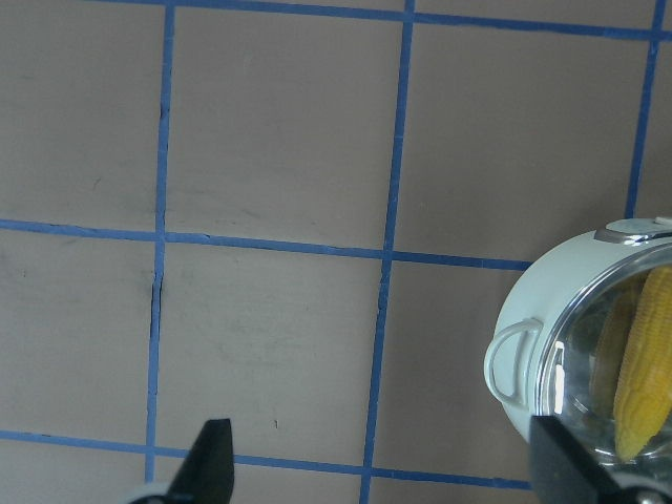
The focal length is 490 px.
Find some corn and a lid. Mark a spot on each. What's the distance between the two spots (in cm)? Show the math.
Corn: at (643, 401), depth: about 42.2 cm
Lid: at (584, 378), depth: about 47.7 cm
Gap across the image: about 2.5 cm
Depth gap = 47.7 - 42.2 = 5.5 cm
Total distance = sqrt(gap across the image^2 + depth gap^2) = sqrt(2.5^2 + 5.5^2) = 6.0 cm
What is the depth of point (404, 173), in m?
0.498
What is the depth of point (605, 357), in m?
0.478
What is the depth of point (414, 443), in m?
0.526
